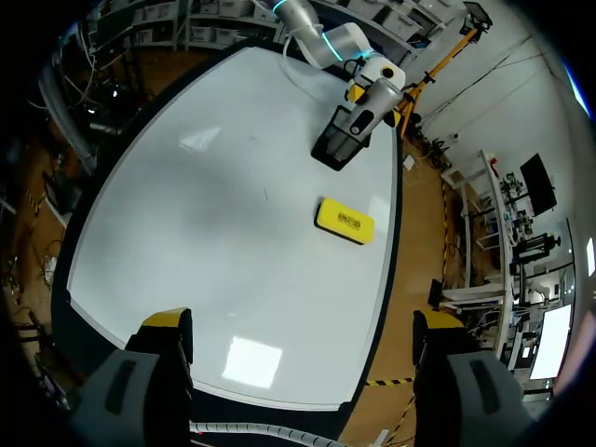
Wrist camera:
Query: Going by depth from the camera, is point <445, 183> the nearer one relative to point <246, 373>?
Options: Yes | No
Result: No
Query: what depth is point <345, 87> at
Options: 0.524 m | 0.264 m | 0.067 m | 0.133 m
Result: 0.524 m
Query: Is point <139, 222> further back in the scene than point <280, 65>?
Options: Yes | No
Result: No
Query: Looking at this photo, what's the depth of point <213, 183>?
Options: 0.122 m | 0.300 m | 0.191 m
Result: 0.300 m
Query: What's the straight distance from point <171, 187> over to point <213, 183>?
Options: 0.076 m | 0.053 m
Result: 0.076 m
Query: what is distance of point <171, 187> to the camera
Options: 0.272 m | 0.741 m | 0.449 m | 0.165 m
Result: 0.272 m
